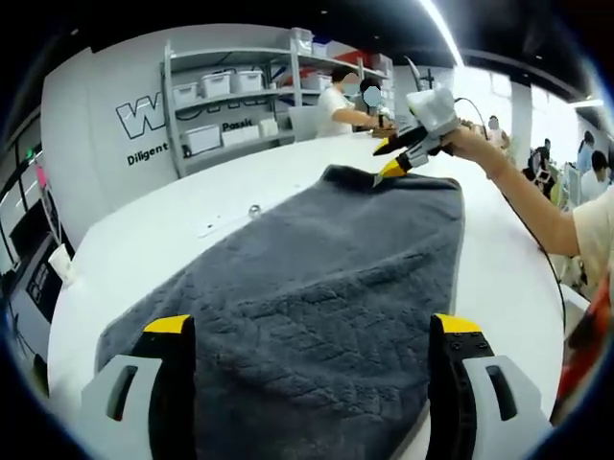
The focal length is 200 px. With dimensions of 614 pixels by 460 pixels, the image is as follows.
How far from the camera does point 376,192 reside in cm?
40.5

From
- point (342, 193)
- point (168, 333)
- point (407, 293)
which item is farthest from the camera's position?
point (342, 193)

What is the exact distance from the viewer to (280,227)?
0.316 metres

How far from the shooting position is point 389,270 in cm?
21.6

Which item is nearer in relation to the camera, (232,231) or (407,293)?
(407,293)

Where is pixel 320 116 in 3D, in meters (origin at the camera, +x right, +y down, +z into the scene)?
(0.076, -0.857, 1.380)

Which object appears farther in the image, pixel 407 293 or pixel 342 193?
pixel 342 193

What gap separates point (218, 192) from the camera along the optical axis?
51.1cm

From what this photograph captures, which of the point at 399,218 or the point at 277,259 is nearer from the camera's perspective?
the point at 277,259

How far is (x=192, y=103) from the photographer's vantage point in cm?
138.8

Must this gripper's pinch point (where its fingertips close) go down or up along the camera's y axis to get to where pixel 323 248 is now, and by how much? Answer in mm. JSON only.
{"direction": "up", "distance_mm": 25}

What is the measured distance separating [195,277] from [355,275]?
0.647 feet

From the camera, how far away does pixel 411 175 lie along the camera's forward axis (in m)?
0.448

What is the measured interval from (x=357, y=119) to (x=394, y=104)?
412.3 cm

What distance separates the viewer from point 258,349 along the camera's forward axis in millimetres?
150

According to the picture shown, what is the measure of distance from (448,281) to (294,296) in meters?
0.176

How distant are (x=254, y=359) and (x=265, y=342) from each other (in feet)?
0.064

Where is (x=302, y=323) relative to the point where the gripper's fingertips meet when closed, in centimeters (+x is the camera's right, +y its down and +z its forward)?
(-0.5, 3.5, 4.8)

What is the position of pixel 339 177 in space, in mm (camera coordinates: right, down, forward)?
(61, -111, 428)

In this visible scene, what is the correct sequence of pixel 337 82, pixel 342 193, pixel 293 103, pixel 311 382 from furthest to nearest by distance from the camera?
pixel 293 103, pixel 337 82, pixel 342 193, pixel 311 382

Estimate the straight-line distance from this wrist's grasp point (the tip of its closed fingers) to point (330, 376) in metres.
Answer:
0.065

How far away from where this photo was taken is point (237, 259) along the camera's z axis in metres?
0.257

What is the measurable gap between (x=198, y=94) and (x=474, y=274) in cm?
244.5

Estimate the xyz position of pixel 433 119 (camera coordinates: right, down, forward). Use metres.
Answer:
(0.192, -0.173, 0.244)

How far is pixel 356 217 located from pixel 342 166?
0.144m

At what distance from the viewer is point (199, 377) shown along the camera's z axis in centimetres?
12.0

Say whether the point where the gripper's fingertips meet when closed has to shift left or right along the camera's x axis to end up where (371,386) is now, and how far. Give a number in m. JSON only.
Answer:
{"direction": "right", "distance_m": 0.048}
